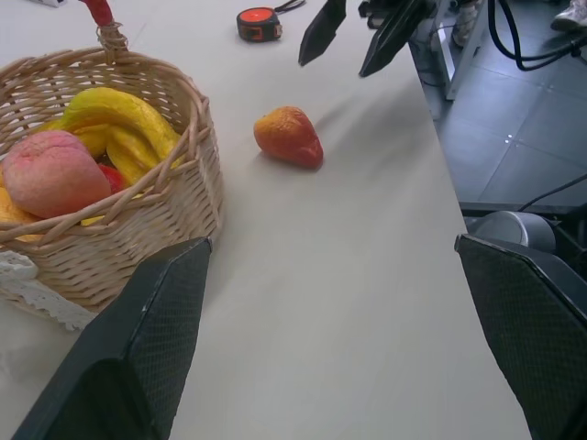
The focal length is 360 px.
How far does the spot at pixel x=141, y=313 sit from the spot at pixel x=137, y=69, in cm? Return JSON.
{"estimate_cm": 30.1}
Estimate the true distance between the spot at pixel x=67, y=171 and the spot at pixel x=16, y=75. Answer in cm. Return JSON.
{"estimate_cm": 11.6}
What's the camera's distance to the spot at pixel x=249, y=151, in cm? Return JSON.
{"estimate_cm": 36.9}
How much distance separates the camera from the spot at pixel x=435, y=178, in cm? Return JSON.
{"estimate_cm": 34.2}
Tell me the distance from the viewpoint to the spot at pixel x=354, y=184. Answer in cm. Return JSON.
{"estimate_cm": 33.8}
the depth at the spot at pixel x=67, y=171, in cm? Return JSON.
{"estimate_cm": 22.4}
